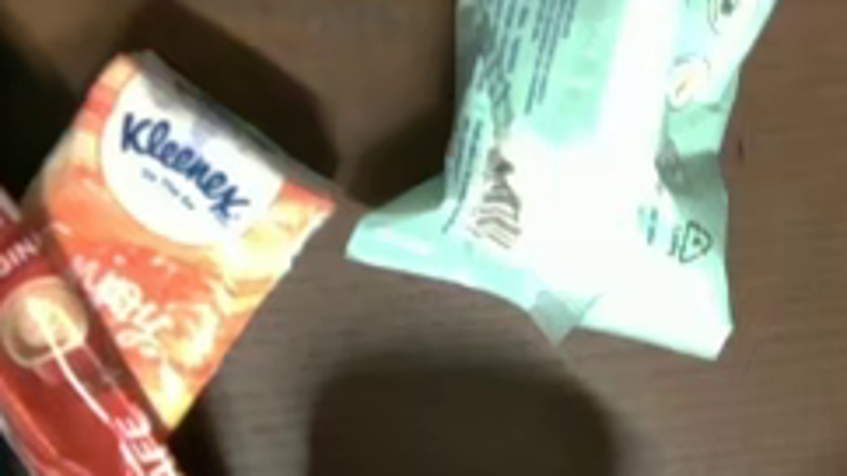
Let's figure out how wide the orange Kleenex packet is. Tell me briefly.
5.1 centimetres wide.
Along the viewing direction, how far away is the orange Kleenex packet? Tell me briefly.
It's 22.7 centimetres away.
